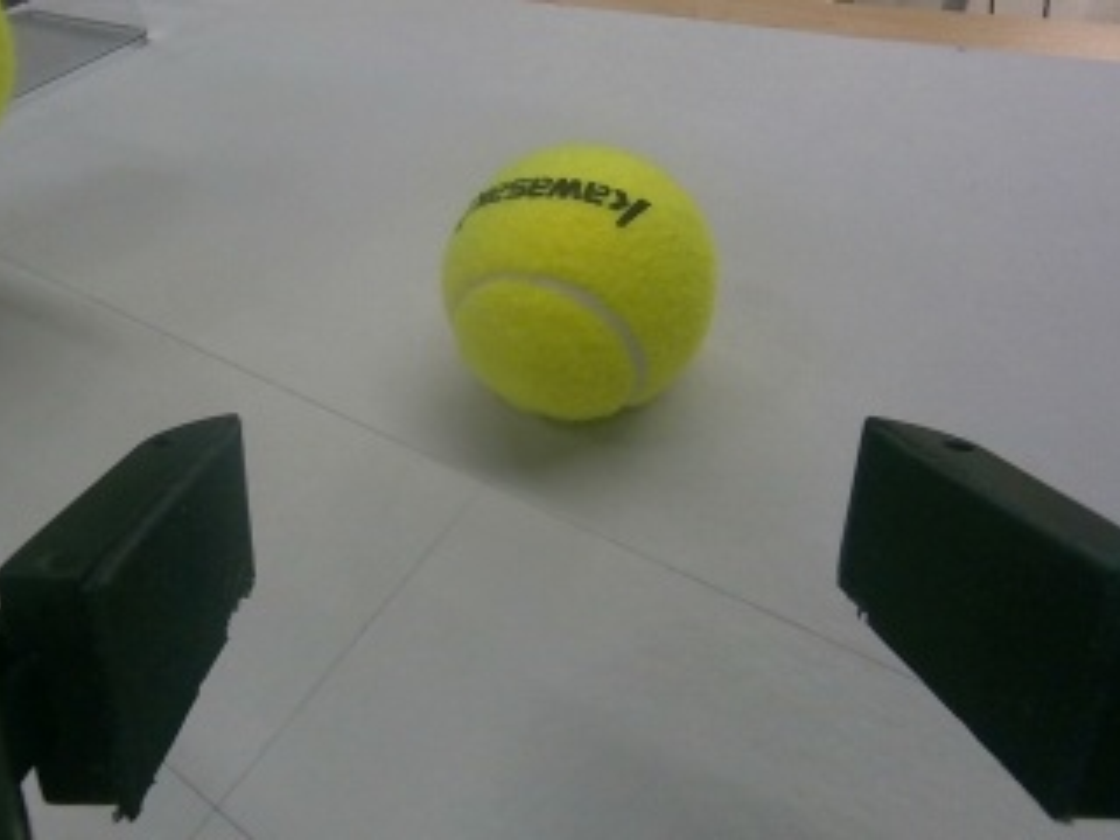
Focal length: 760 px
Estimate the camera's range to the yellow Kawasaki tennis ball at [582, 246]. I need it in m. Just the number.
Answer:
0.159
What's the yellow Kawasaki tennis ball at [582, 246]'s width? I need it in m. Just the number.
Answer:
0.061
